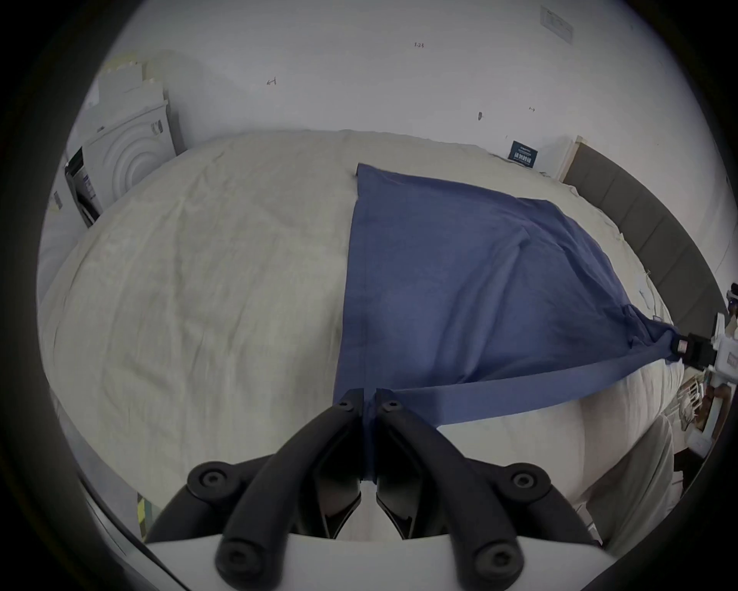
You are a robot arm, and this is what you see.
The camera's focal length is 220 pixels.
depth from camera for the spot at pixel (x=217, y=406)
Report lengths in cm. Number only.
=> 13.4
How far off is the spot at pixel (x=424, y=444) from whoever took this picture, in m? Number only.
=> 0.061
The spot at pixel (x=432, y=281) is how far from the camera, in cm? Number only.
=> 22.1
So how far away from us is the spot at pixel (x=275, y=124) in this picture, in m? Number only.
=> 0.777
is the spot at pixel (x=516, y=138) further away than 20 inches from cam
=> yes
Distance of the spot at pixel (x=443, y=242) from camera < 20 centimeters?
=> no
